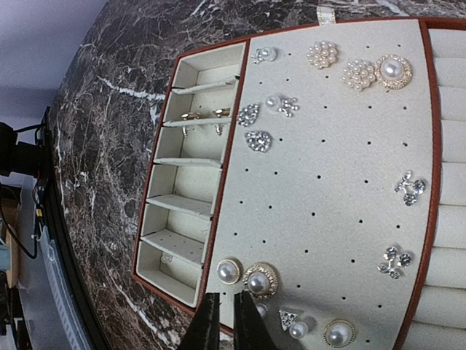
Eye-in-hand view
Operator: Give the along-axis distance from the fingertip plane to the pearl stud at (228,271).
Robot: 1.5 centimetres
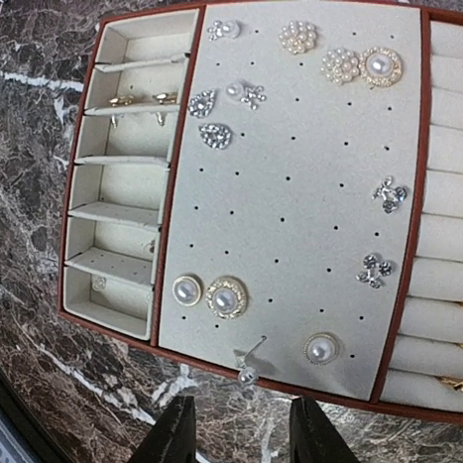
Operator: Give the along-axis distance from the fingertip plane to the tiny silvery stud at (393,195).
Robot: 3.8 centimetres
